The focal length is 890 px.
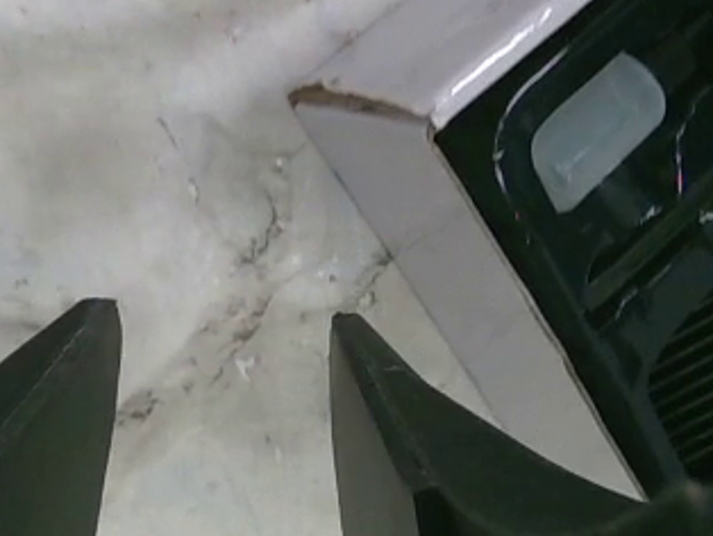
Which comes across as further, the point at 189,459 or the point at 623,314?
the point at 189,459

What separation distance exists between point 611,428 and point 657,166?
0.056 m

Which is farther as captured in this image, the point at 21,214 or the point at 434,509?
the point at 21,214

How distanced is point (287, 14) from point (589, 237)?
82mm

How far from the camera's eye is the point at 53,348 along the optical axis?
0.117 m

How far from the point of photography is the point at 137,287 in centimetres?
19.9

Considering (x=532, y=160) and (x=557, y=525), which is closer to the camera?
(x=557, y=525)

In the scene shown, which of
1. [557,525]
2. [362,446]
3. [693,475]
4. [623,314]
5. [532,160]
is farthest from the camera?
[693,475]

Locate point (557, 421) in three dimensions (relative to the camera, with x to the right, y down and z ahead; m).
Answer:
(0.046, 0.035, 0.214)

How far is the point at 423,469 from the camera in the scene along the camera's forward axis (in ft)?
0.272

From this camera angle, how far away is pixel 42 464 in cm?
9.3

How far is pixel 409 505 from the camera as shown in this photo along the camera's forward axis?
7.3cm

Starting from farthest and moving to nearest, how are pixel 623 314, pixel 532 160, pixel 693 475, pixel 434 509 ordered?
pixel 693 475
pixel 623 314
pixel 532 160
pixel 434 509

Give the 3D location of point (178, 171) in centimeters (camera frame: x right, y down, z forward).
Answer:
(-4.0, -2.2, 19.7)

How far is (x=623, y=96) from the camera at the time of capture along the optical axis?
0.181 metres

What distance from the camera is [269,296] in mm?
215

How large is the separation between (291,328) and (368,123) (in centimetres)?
6.6

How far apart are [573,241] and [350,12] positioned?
2.94 inches

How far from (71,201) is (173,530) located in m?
0.086

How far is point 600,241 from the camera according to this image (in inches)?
7.29

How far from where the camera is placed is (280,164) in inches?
8.20

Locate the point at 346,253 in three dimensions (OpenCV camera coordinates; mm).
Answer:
(-3, -4, 221)
